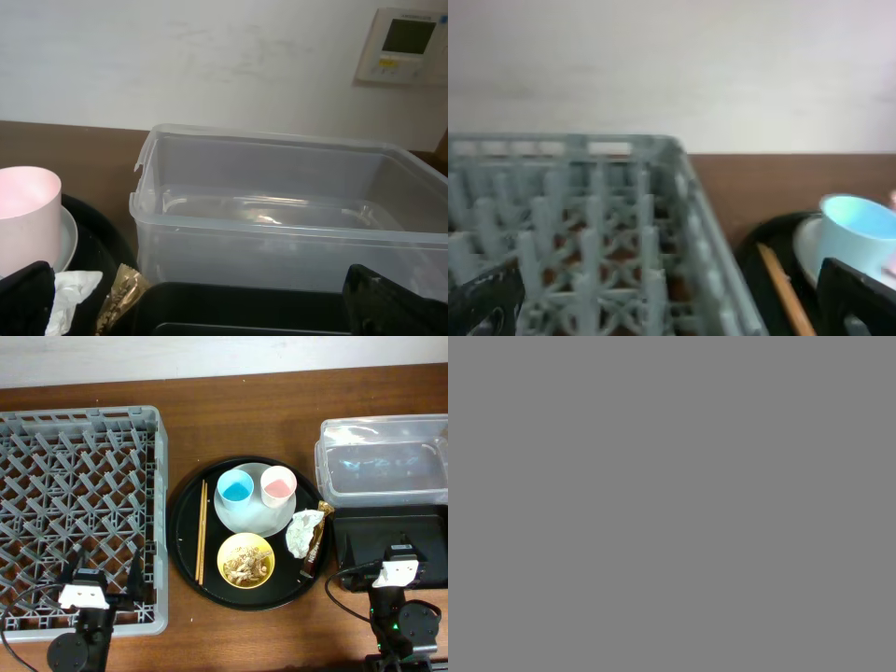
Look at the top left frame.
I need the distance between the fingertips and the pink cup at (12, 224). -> ~21.4 centimetres.
